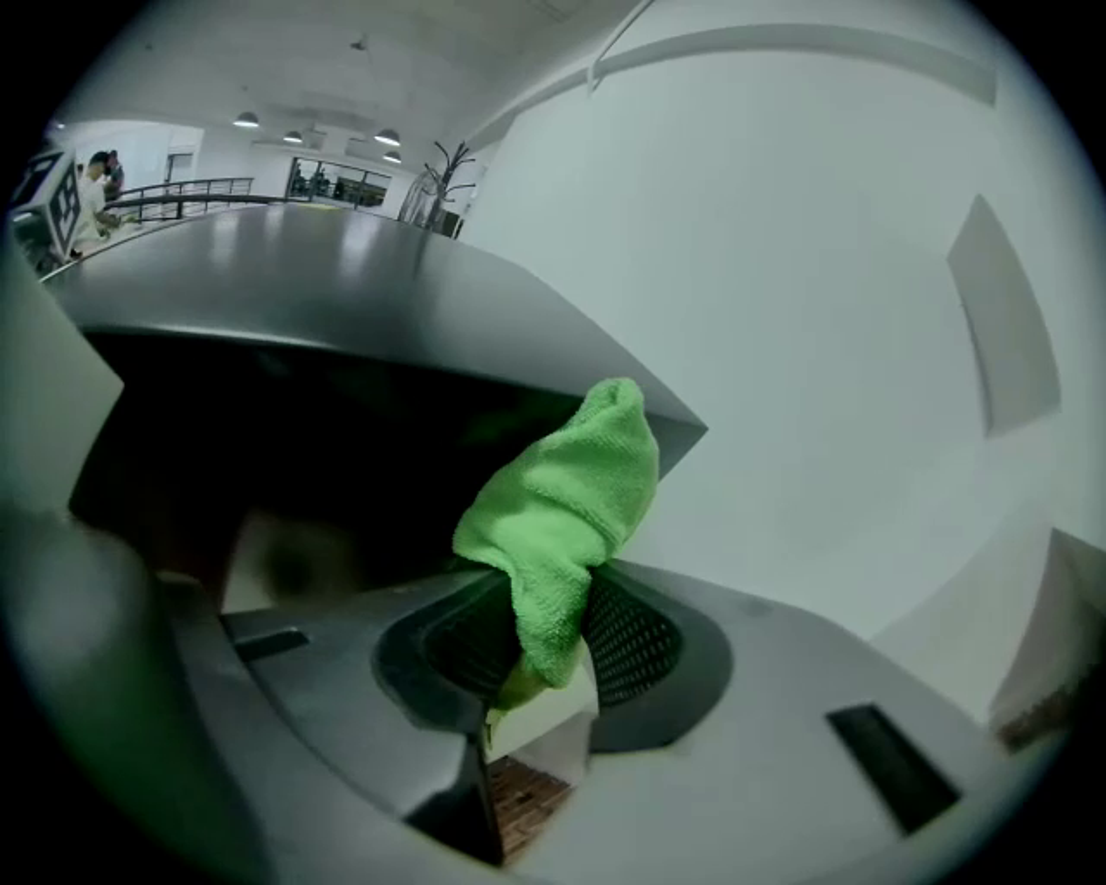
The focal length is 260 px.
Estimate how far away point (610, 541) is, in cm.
9.1
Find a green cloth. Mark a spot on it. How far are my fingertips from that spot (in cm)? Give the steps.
Where the fingertips would meet: pixel (541, 558), depth ≈ 10.7 cm
Green cloth: pixel (562, 509), depth ≈ 9.1 cm
Ahead = object depth − fingertip depth = 9.1 − 10.7 = -1.6 cm
Right of the fingertips ≈ 0.9 cm
Down from the fingertips ≈ -2.7 cm
Total distance = √(ahead² + right² + down²) = √((-1.6)² + 0.9² + (-2.7)²) = 3.3 cm
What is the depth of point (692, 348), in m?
0.415
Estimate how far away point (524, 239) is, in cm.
84.6
